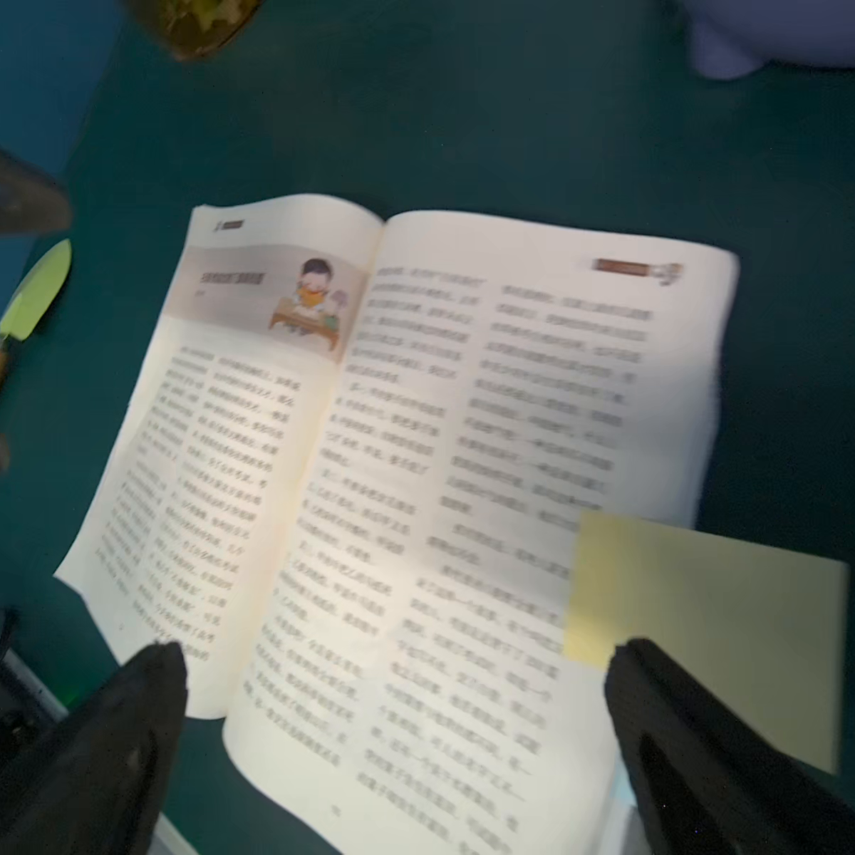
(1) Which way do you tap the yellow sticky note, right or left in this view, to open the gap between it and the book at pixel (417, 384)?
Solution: right
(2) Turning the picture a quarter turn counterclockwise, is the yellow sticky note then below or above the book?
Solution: above
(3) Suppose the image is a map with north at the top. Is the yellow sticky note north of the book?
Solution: no
